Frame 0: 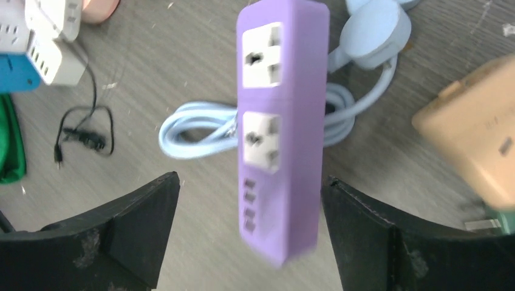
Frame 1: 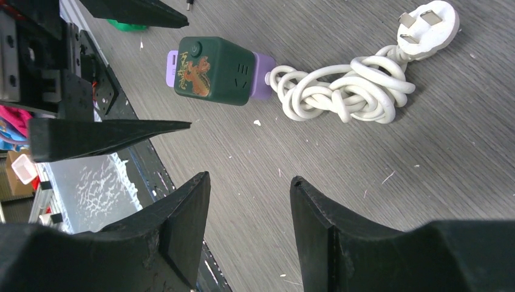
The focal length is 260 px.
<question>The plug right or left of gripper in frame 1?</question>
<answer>right</answer>
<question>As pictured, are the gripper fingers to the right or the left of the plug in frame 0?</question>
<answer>left</answer>
